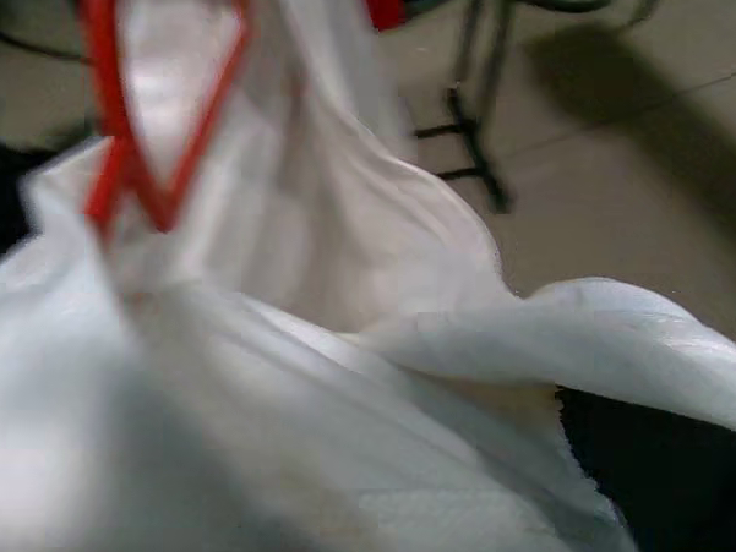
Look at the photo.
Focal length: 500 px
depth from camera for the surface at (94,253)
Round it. approximately 7 cm
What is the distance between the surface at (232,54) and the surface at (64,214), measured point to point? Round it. approximately 7 cm
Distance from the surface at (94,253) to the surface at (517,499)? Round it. approximately 8 cm
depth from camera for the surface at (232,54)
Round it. approximately 13 cm
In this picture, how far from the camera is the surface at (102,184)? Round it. approximately 8 cm
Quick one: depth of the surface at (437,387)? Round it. approximately 9 cm
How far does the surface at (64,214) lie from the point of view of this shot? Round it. approximately 8 cm
